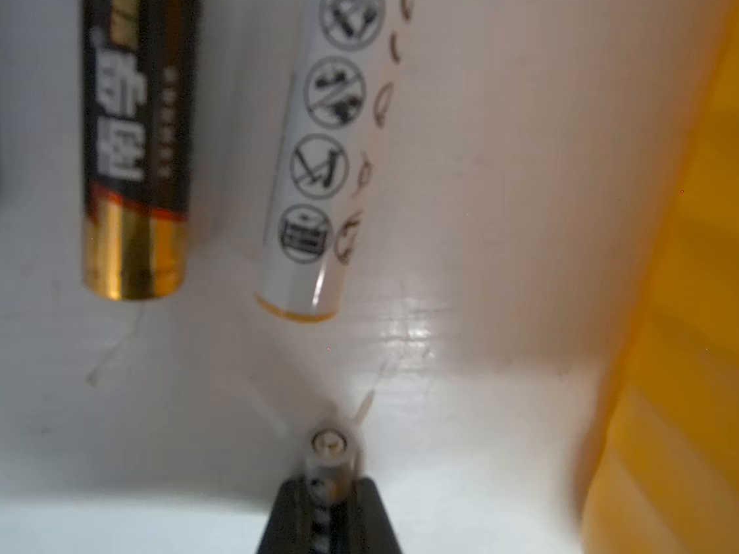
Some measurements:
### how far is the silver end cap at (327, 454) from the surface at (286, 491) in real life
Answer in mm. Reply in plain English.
Straight-line distance, the surface at (286, 491) to the silver end cap at (327, 454): 12 millimetres.

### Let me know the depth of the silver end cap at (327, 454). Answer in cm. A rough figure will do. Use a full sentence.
The silver end cap at (327, 454) is at a depth of 9 centimetres.

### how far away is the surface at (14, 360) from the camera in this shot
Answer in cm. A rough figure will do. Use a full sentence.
The surface at (14, 360) has a depth from the camera of 7 centimetres.

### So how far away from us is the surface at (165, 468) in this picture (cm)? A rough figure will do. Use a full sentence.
The distance from the camera to the surface at (165, 468) is 9 centimetres.

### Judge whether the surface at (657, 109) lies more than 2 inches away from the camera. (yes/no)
yes

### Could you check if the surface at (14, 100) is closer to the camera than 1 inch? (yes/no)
no

